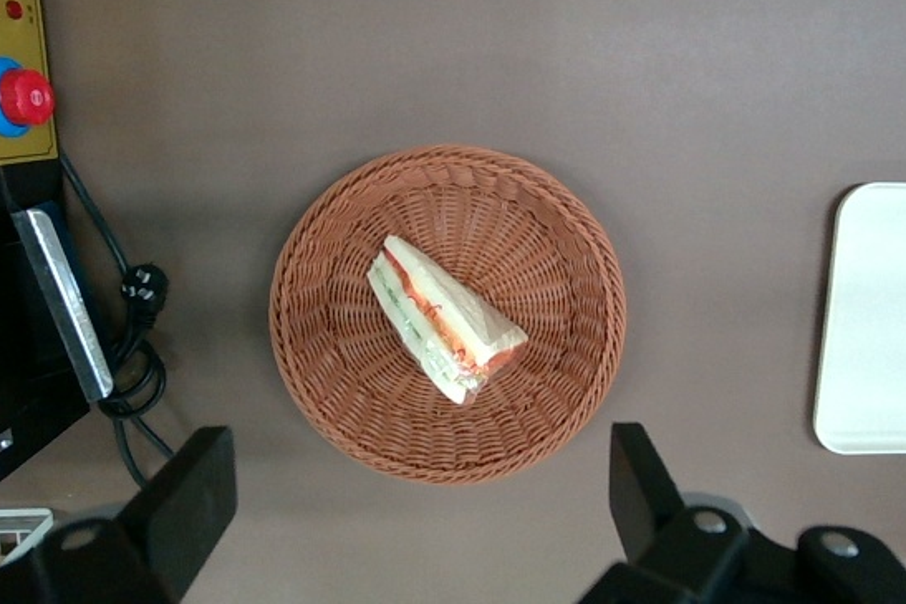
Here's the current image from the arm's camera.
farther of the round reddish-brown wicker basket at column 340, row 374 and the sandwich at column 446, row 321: the round reddish-brown wicker basket
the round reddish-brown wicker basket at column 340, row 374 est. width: 29 centimeters
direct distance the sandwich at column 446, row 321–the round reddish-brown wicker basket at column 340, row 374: 15 centimeters
